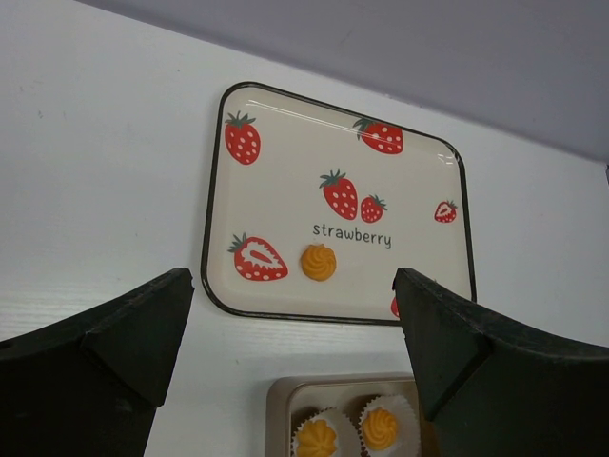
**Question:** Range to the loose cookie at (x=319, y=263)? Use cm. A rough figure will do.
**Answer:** 41 centimeters

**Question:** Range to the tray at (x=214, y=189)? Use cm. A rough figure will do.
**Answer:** 38 centimeters

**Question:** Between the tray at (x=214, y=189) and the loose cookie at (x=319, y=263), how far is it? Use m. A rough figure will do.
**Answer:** 0.14 meters

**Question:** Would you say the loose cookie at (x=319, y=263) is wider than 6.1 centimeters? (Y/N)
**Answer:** N

